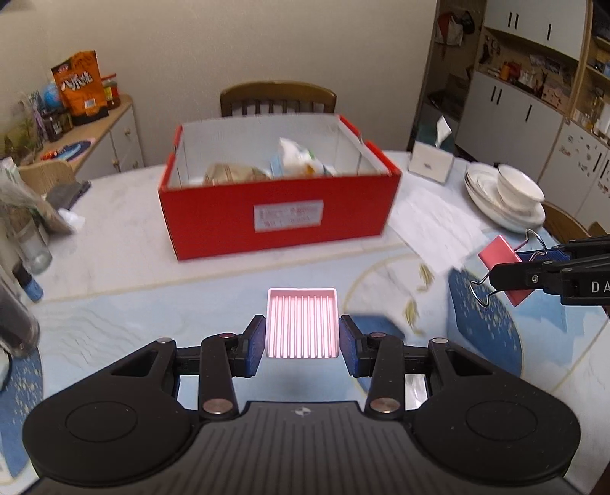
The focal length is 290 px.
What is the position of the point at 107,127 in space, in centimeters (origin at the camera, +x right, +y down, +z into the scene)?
(-57.3, -37.5, 64.0)

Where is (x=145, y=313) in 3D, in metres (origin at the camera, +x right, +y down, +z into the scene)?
(-0.176, 0.068, 0.282)

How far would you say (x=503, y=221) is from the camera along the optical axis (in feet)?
1.363

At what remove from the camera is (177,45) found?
766 millimetres

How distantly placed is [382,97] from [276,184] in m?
1.140

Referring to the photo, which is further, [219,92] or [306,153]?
[219,92]

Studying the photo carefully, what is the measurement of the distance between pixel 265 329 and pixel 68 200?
520 mm

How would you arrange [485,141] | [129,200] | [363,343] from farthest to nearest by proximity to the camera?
[485,141] > [129,200] > [363,343]

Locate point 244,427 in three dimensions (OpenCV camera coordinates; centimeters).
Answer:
(-1.2, 3.7, 5.2)

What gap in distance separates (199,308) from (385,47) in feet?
4.093

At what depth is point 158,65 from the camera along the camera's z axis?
79.6cm

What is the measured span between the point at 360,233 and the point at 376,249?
0.031 metres

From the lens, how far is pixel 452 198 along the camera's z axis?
501mm

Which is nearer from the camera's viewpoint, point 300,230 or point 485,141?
point 300,230

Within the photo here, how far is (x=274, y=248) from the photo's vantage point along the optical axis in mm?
363

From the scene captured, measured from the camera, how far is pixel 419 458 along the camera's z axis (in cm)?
4.1

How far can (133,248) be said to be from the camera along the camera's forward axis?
1.151 ft

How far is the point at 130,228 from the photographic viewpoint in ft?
1.243

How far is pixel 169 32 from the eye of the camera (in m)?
0.716

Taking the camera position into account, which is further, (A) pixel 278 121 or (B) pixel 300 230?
(A) pixel 278 121

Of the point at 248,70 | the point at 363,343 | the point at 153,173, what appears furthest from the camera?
the point at 248,70

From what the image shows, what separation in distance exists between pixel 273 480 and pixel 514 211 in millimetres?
594

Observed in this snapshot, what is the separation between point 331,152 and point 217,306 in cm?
35.6
